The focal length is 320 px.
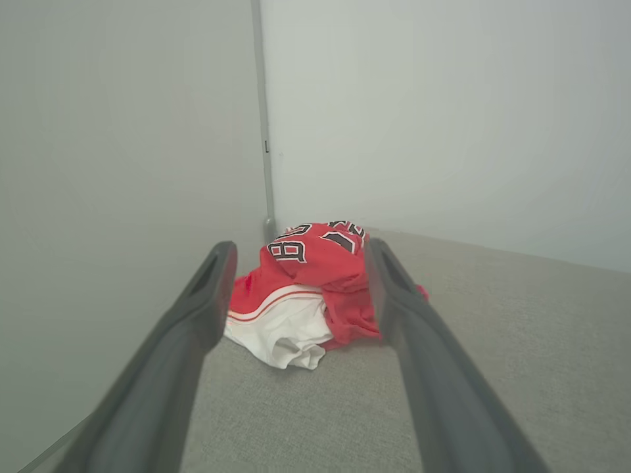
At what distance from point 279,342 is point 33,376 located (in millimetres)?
427

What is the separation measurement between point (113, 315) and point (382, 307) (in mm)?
620

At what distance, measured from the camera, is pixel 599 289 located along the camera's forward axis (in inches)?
15.28

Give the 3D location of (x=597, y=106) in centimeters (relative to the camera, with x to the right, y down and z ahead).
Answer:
(49.3, -22.8, 53.4)

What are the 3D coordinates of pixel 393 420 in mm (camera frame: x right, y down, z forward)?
(61, 145, 255)

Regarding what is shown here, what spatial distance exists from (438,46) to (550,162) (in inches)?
12.24

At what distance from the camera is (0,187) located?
386 millimetres

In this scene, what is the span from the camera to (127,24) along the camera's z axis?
49.3 cm

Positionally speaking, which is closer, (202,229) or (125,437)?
(125,437)

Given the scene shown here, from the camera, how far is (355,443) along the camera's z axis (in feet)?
0.80

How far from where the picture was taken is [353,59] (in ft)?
2.27

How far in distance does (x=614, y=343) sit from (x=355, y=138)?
599 millimetres

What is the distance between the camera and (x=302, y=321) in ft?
1.04

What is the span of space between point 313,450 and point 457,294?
0.24m

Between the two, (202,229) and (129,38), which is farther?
(202,229)

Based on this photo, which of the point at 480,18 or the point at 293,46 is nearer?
the point at 480,18

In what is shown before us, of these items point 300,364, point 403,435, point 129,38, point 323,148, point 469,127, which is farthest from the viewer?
point 323,148

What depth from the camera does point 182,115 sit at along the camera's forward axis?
61.8cm

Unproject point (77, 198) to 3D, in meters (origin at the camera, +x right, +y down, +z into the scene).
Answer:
(-0.363, -0.059, 0.477)

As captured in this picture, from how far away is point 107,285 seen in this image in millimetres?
546

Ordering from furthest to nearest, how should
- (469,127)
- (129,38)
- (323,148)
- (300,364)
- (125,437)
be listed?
(323,148)
(469,127)
(129,38)
(300,364)
(125,437)

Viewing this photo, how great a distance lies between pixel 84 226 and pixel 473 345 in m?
0.56

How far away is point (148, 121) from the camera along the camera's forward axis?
0.56m
